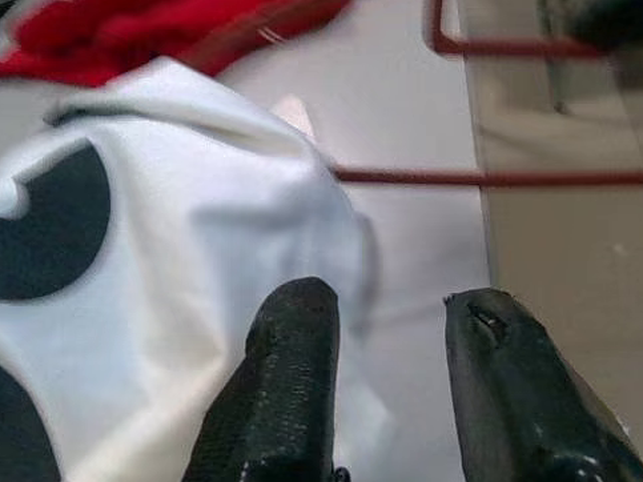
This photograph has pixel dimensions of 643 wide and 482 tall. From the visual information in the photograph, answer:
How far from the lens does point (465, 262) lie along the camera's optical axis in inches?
10.86

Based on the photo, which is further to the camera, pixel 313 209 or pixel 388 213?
pixel 388 213

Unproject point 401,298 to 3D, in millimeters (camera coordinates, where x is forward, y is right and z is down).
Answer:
(275, 41, 30)

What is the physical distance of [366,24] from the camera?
1.509 ft

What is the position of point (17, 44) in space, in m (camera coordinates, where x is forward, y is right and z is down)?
(0.628, -0.340, -0.219)

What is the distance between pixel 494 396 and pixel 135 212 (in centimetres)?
14.5

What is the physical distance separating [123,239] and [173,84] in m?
0.065

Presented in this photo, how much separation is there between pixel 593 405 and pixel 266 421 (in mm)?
38

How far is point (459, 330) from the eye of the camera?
8.4cm

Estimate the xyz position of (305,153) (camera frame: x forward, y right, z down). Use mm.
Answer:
(202, -6, -32)

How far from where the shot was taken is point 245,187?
0.187m

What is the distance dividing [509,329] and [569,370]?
1.0 centimetres

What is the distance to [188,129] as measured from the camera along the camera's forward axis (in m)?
0.199

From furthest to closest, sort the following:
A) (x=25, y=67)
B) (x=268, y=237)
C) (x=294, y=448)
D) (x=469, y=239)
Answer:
(x=25, y=67)
(x=469, y=239)
(x=268, y=237)
(x=294, y=448)

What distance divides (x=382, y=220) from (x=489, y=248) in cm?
6.3

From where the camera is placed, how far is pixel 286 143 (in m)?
0.202

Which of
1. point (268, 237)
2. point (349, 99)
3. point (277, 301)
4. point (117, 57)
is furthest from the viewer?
point (117, 57)

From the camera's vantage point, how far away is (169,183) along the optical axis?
182mm

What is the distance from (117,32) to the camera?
1.655ft

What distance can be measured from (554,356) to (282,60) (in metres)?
0.439

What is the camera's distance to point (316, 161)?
0.662 ft

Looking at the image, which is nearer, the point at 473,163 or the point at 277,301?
the point at 277,301

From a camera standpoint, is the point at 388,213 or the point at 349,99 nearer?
the point at 388,213
